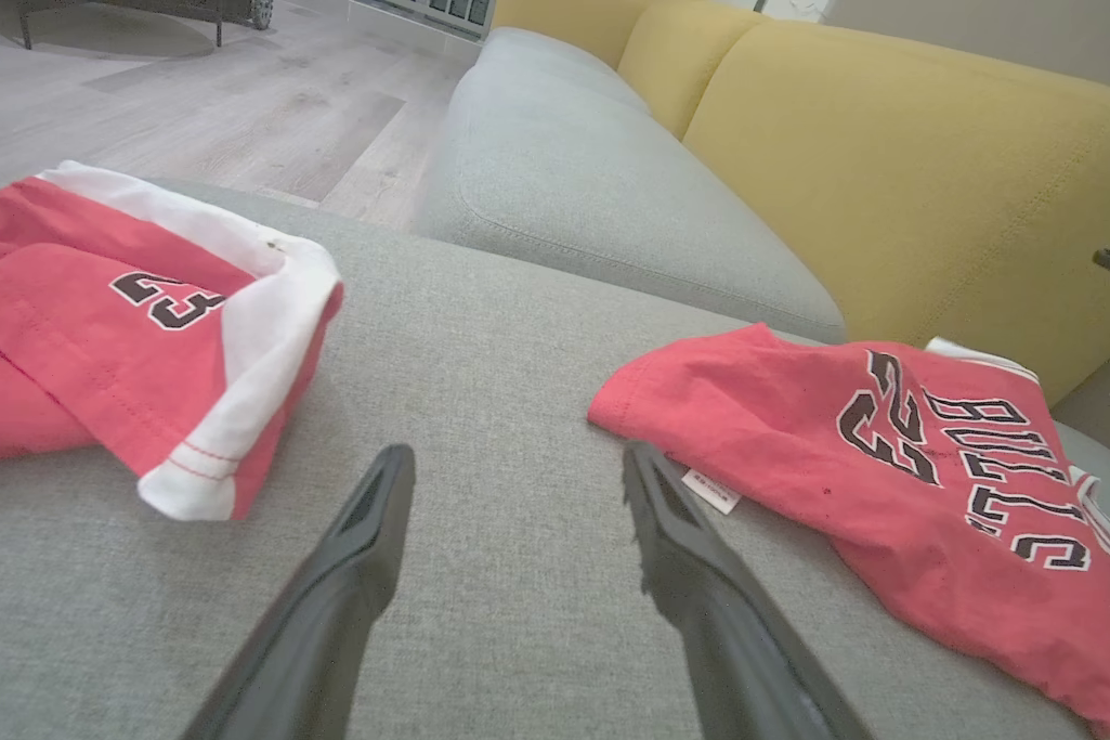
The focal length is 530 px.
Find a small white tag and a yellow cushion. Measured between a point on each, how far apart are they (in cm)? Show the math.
Small white tag: at (723, 502), depth ≈ 24.7 cm
Yellow cushion: at (684, 36), depth ≈ 171.9 cm
Difference in the image plane ≈ 136.9 cm
Depth difference = 171.9 − 24.7 = 147.2 cm
Straight-line distance = √(difference in the image plane² + depth difference²) = √(136.9² + 147.2²) = 201.0 cm
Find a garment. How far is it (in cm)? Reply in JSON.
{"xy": [103, 315], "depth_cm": 18.5}
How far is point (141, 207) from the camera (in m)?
0.22
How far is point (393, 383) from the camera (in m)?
0.25
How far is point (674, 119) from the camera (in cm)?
160.6
